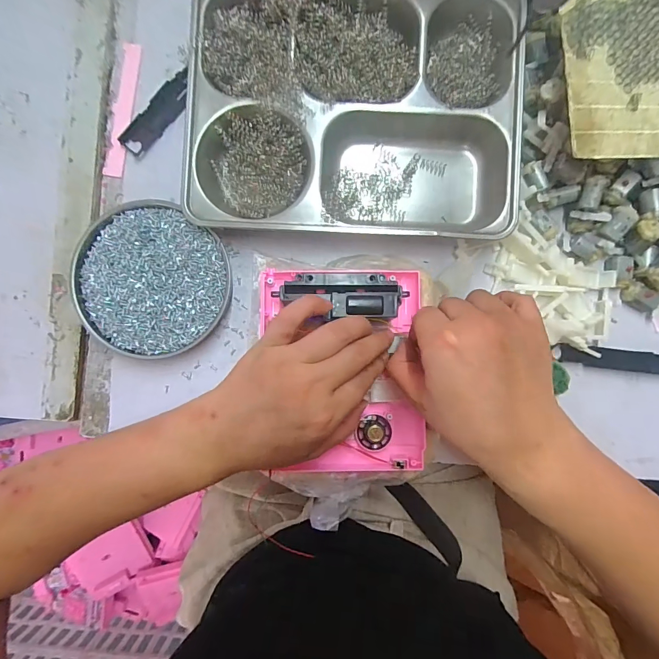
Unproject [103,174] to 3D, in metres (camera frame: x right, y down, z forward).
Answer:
(-0.207, -0.142, 0.347)

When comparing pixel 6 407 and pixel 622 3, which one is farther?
pixel 6 407

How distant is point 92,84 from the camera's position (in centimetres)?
34.6

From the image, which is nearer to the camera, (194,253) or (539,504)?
(539,504)

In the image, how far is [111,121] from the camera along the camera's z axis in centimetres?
34.8

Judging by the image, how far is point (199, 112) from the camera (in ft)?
1.05

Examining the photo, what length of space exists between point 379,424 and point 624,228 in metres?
0.26

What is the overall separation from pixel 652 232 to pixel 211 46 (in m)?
0.40

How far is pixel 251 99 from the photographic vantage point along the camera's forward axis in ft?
1.05

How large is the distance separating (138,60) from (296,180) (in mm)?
195

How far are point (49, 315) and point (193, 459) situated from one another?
0.21 meters

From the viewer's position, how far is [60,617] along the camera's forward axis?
0.83 m

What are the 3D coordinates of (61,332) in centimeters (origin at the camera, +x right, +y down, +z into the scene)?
(-24.0, 0.3, 33.9)

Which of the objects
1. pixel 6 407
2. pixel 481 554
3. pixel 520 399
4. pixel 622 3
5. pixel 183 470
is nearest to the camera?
pixel 520 399

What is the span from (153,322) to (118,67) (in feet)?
0.79

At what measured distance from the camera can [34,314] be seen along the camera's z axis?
13.36 inches

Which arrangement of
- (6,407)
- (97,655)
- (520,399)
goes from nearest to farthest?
(520,399)
(6,407)
(97,655)

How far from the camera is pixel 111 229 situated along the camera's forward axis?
0.33m

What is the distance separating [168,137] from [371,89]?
18.9cm

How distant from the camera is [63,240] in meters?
0.34

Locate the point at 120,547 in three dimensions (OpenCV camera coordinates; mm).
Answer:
(-417, 435, 757)

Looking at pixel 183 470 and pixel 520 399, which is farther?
pixel 183 470

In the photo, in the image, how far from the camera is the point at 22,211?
34.3 centimetres
